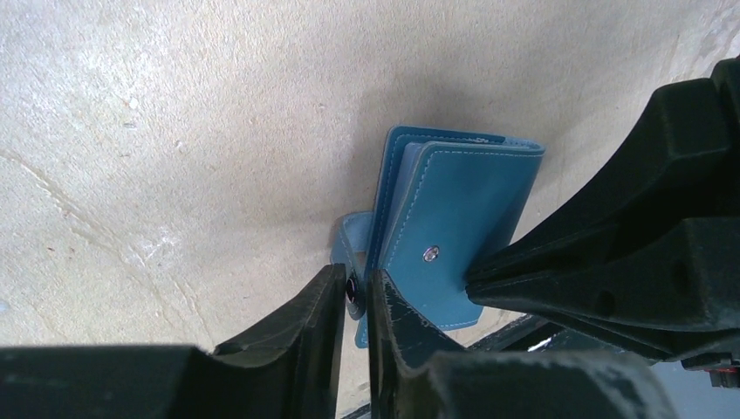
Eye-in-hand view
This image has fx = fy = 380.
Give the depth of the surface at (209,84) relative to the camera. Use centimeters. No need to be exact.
13 centimetres or so.
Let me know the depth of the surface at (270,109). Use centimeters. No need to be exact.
14 centimetres.
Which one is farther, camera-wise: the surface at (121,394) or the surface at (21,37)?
The surface at (21,37), by depth.
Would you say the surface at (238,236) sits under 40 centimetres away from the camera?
yes
